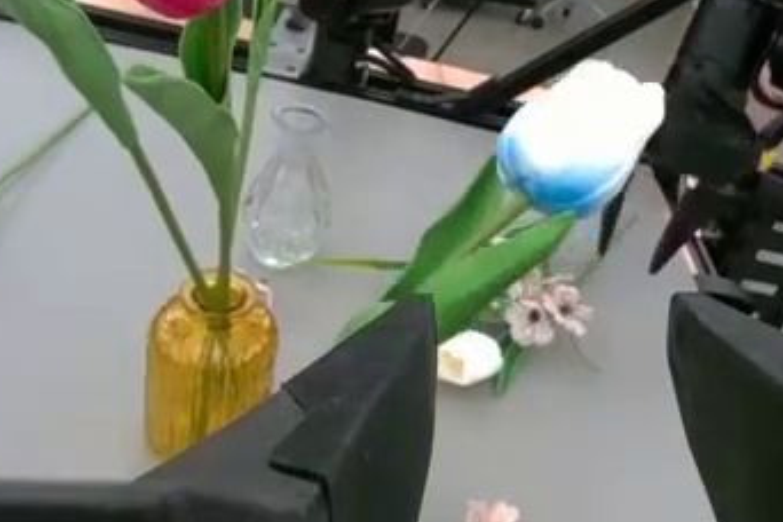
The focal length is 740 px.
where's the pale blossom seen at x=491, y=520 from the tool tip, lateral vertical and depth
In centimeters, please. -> To get to the pale blossom seen at x=491, y=520: 0.8 centimeters to the left, 21.9 centimeters down and 19.9 centimeters forward.
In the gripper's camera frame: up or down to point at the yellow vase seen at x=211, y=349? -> Go down to aim at the yellow vase seen at x=211, y=349.
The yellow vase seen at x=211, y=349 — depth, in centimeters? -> About 34.2 centimeters from the camera.
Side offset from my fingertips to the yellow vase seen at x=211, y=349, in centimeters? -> 13.7 centimeters to the left to line up with the yellow vase seen at x=211, y=349.
